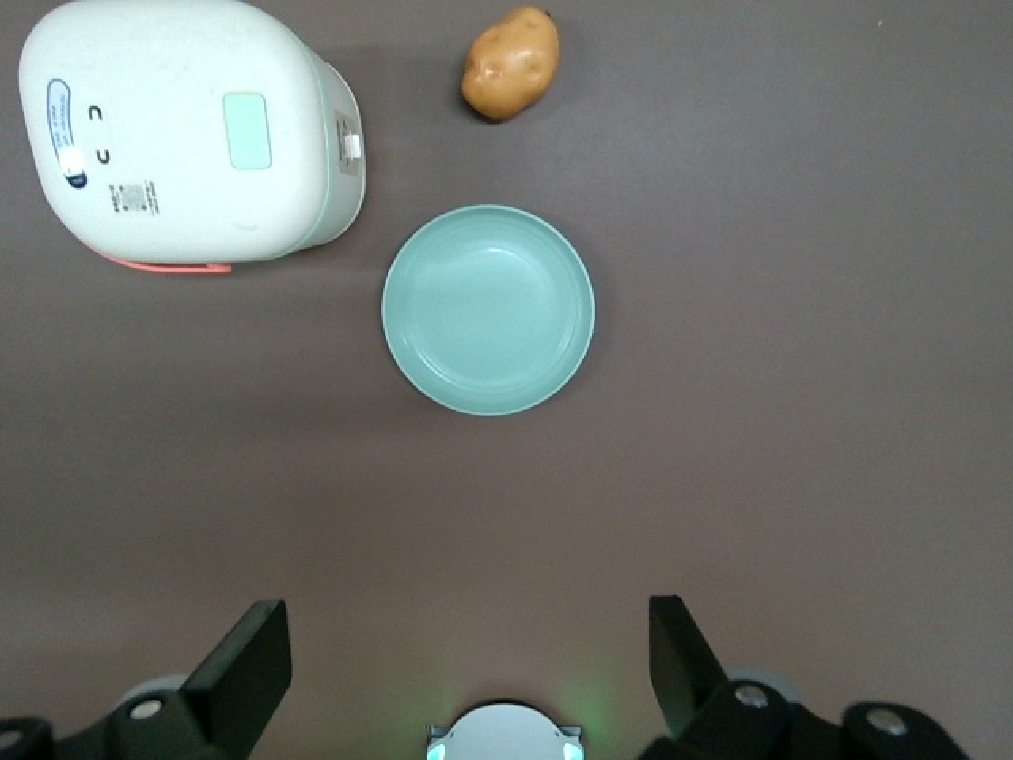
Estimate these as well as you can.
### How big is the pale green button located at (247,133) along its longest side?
1.7 inches

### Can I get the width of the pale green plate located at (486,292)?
7.8 inches

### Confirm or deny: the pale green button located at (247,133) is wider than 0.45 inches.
Yep

